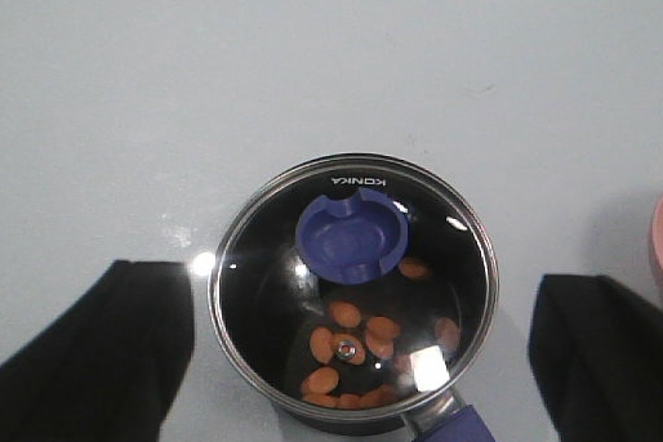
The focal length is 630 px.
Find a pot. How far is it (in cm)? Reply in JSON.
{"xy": [341, 308], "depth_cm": 45.0}
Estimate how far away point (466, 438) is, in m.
0.33
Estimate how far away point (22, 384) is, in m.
0.08
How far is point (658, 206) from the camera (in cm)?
42.7
